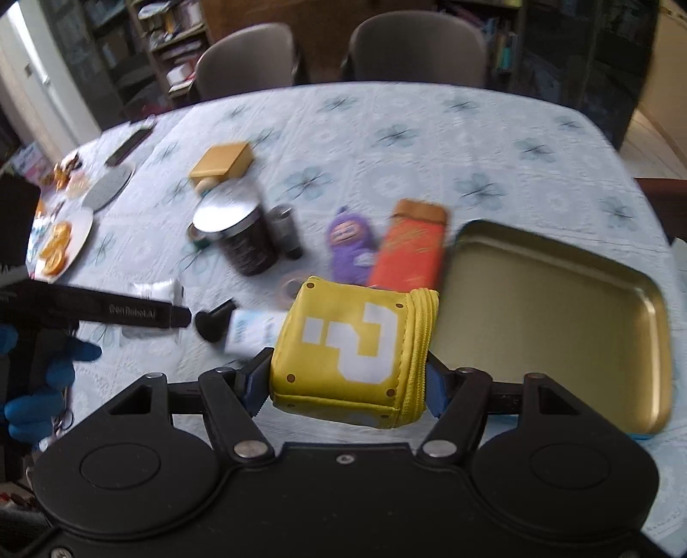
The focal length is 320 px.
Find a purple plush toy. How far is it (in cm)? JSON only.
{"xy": [349, 235], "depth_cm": 35.0}
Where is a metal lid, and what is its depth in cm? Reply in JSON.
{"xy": [230, 208], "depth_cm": 31.8}
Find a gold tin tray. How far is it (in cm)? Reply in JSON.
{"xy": [526, 303], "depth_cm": 31.6}
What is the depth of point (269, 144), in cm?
53.8
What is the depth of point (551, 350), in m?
0.284
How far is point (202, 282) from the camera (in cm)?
39.1
